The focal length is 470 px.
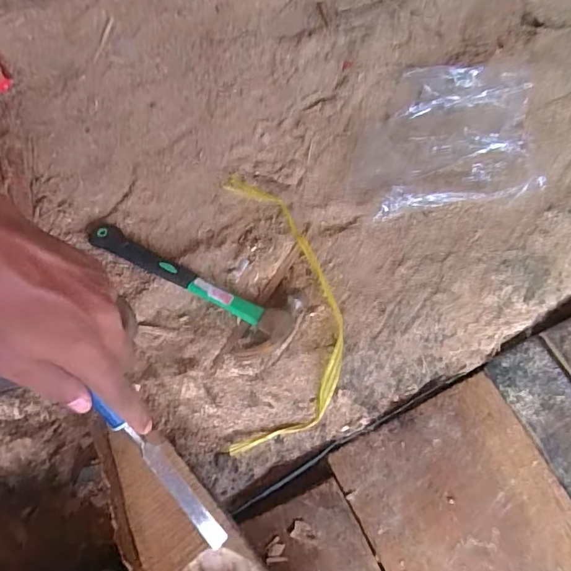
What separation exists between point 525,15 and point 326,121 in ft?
1.150

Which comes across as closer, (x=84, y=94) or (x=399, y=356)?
(x=399, y=356)

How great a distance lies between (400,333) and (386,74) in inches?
14.57

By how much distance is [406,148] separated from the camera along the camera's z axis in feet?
1.963

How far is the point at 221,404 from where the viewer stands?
0.475 m

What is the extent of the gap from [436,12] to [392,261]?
0.416m

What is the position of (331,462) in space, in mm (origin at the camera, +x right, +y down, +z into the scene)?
(45, 172, 454)

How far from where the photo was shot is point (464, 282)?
51.4 cm

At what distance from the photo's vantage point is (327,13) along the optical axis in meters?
0.692

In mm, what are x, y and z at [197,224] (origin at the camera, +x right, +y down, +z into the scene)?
(-107, -74, 568)

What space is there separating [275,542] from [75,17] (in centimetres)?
71.0

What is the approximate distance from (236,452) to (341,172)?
353 millimetres

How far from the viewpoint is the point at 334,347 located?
0.490 metres

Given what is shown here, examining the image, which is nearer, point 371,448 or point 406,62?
point 371,448

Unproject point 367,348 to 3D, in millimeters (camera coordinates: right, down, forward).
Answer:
(86, 66, 488)

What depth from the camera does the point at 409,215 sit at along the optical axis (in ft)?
1.835

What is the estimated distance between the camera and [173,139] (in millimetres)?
615

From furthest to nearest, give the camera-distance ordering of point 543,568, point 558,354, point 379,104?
point 379,104 > point 558,354 > point 543,568

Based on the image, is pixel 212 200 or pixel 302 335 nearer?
pixel 302 335

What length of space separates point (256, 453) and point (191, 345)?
5.21 inches

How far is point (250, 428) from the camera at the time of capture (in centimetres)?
46.7

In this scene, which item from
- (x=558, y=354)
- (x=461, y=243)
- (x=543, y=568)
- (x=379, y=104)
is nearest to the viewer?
(x=543, y=568)

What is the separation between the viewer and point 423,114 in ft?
2.001
